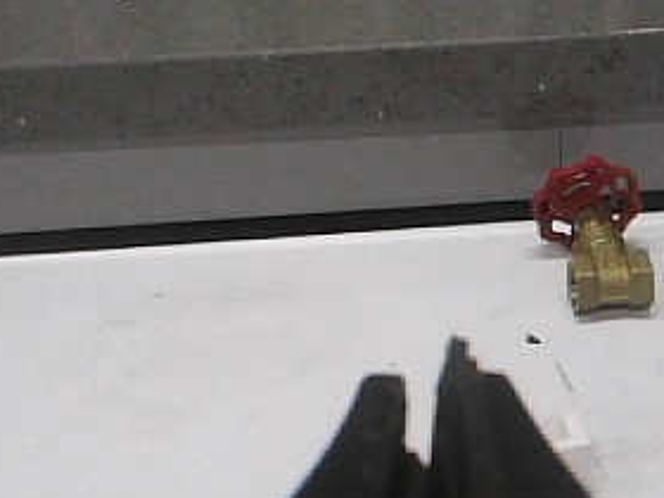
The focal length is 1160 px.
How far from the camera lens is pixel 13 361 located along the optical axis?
502 mm

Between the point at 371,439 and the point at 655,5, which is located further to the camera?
the point at 655,5

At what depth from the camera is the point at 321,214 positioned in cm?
59.4

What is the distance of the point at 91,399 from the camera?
47.1 centimetres

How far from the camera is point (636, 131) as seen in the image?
0.569 meters

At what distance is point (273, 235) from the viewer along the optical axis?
59.2cm

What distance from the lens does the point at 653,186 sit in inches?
23.06

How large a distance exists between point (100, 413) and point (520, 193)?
23.9 centimetres

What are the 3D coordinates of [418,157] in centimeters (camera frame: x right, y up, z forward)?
(4.3, 4.5, 57.5)

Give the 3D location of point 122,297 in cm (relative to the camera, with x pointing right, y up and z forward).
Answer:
(-9.5, -2.2, 54.3)

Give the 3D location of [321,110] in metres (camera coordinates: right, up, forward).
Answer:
(-0.005, 0.067, 0.561)

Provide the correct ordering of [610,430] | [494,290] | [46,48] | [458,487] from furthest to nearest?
[46,48], [494,290], [610,430], [458,487]

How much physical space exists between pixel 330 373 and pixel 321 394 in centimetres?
1.5

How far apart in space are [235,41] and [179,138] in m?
0.055

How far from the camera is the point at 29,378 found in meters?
0.488

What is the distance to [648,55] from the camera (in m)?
0.545

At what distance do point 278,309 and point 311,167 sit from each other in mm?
87

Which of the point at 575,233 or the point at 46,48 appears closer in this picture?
the point at 575,233

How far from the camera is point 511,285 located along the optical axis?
0.526 meters

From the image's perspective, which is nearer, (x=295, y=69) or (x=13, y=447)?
(x=13, y=447)

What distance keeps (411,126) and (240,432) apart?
0.191 metres

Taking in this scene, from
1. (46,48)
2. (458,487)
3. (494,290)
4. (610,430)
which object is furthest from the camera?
(46,48)

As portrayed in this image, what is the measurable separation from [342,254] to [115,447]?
16.5 cm
